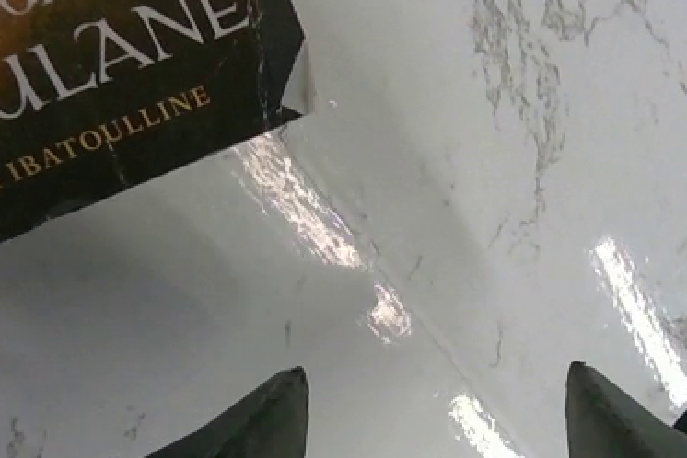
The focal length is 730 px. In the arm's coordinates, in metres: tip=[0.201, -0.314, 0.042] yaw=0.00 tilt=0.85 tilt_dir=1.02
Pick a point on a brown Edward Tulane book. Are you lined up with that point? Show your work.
Brown Edward Tulane book: at (70, 22)
Going straight down, the gripper lands at: (367, 352)
Gap right in the image ≈ -0.062 m
Gap up in the image ≈ 0.067 m
Image right, in the arm's axes = (cos(yaw), sin(yaw)) = (cos(0.00), sin(0.00)) = (1.000, 0.000)
Image up, in the arm's axes = (-sin(yaw), cos(yaw)) = (0.000, 1.000)
Move = gap right × image right + gap up × image up = -0.062 × (1.000, 0.000) + 0.067 × (0.000, 1.000) = (-0.062, 0.067) m
Goal = tip + move = (0.201, -0.314) + (-0.062, 0.067) = (0.139, -0.247) m
Distance to move = √((-0.062)² + 0.067²) = 0.091 m
Lined up (within 0.02 m)? 0.091 ≥ 0.02, so no
